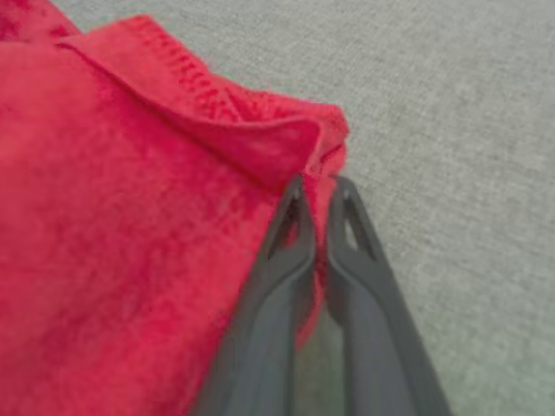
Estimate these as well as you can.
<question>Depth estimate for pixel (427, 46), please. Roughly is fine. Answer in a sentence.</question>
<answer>I'd say 15 cm.</answer>
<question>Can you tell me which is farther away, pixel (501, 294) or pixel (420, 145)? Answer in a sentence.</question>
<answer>Pixel (420, 145) is further away.</answer>
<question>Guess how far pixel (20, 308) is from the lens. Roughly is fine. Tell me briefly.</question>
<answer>Approximately 8 cm.</answer>
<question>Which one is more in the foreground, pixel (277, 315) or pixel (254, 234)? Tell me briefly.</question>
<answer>Going with pixel (277, 315).</answer>
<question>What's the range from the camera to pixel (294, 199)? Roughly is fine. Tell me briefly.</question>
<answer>Roughly 9 cm from the viewpoint.</answer>
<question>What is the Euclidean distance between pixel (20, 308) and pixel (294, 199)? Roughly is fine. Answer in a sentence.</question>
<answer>It's about 5 cm.</answer>
